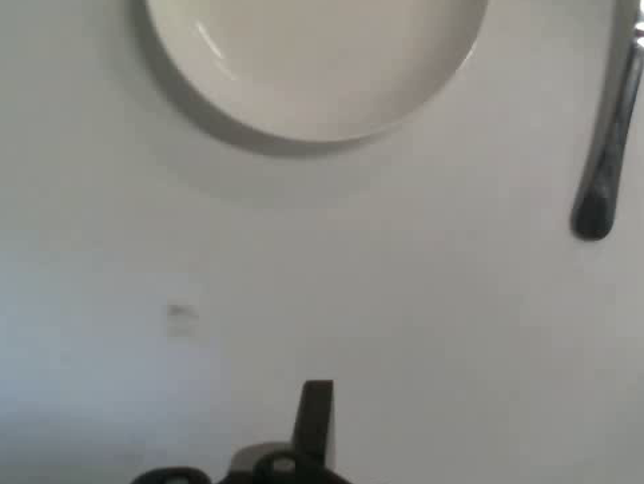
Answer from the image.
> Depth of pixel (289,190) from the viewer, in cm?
Approx. 44.8 centimeters
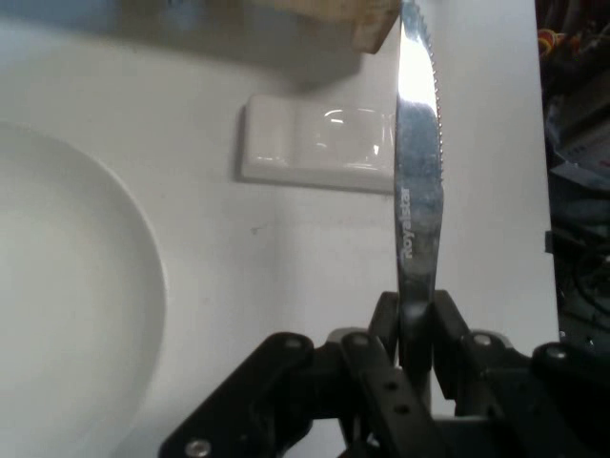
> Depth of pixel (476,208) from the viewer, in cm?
Approx. 33.0 centimeters
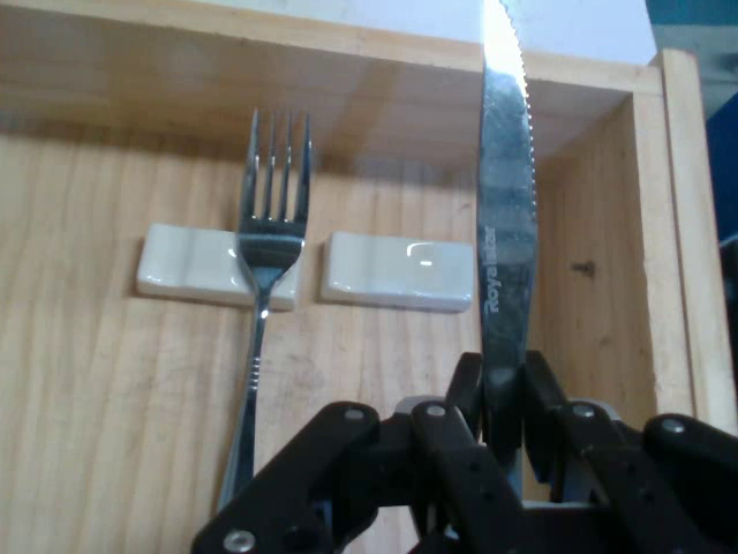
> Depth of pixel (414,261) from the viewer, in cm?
Approx. 34.9 centimeters
